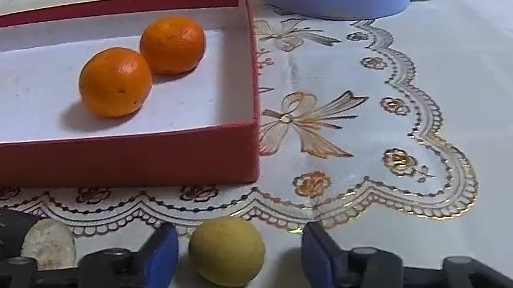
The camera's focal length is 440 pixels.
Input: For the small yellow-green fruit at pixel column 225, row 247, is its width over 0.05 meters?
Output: no
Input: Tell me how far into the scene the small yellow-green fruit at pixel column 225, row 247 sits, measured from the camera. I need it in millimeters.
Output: Its depth is about 140 millimeters.
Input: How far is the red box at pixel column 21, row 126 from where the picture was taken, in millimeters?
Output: 257 millimeters or so.
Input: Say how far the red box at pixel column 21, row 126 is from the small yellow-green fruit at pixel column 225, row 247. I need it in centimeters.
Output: About 18 centimeters apart.
